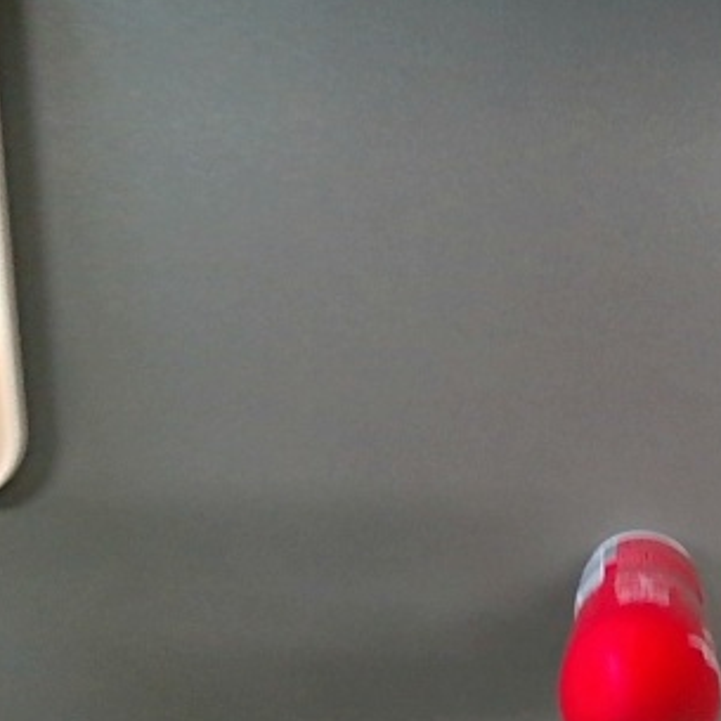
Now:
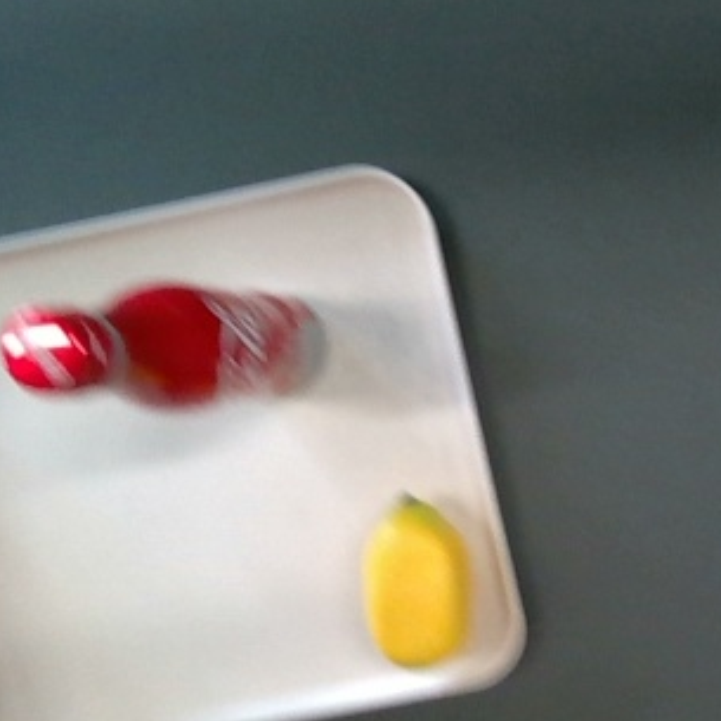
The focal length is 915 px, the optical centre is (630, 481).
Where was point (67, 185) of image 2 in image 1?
out of view
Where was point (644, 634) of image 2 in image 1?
[177, 493]
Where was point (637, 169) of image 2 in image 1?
out of view
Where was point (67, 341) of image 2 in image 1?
out of view
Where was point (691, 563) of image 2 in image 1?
[248, 418]
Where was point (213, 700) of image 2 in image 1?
out of view
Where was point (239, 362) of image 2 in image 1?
out of view
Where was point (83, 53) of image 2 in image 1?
out of view
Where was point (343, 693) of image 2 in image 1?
out of view
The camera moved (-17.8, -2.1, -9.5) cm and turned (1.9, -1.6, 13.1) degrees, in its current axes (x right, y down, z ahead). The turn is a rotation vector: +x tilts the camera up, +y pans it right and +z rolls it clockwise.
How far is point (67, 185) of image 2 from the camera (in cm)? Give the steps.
Match in image 1: out of view, so can't triangulate
Estimated depth ≈ 44.2 cm
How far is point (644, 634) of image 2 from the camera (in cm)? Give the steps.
Match in image 1: (177, 493)
Lens distortion: small
Without the rotation = (177, 493) rotated by (-1.9, 1.6, -13.1) degrees = (225, 621)
Parallax in x = 225 - 644 = -419 px
Pixels from centre = 225 - 630 = -405 px
Depth = (focal length × move right - pixels from centre × move ahead) / parallax = (915 × (-17.8) - (-405) × (-9.5)) / (-419) = (-16287 - 3847.5) / (-419) = -20134.5 / (-419) = 48.1 cm
